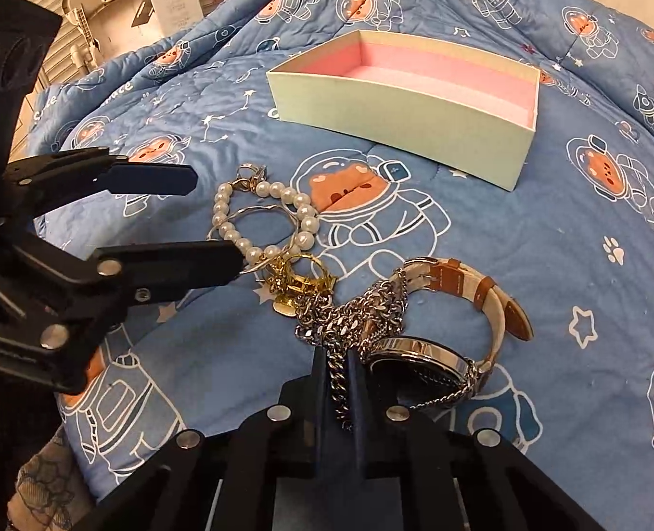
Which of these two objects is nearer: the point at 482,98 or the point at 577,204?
the point at 577,204

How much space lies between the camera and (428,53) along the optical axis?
0.769 feet

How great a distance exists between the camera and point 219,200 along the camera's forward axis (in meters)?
0.17

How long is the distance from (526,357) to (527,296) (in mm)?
32

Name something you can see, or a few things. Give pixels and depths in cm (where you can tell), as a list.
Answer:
- tan strap [496,322]: 10.2 cm
- silver chain [340,325]

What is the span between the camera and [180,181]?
153mm

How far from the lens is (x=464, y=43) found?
1.026ft

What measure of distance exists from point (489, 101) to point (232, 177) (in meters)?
0.25

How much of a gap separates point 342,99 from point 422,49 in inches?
5.80

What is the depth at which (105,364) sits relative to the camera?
114 mm

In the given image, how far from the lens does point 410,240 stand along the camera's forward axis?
145 mm

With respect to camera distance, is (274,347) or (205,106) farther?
(205,106)

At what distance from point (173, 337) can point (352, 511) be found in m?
0.11

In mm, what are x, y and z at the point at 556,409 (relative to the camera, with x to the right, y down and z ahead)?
(95, 59, 84)

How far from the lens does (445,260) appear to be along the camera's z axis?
12.3 cm

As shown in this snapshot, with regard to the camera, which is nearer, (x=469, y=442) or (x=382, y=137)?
(x=469, y=442)

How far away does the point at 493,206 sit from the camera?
0.502ft

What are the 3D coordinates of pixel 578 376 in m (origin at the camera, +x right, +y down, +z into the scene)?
(0.113, 0.049, 0.090)
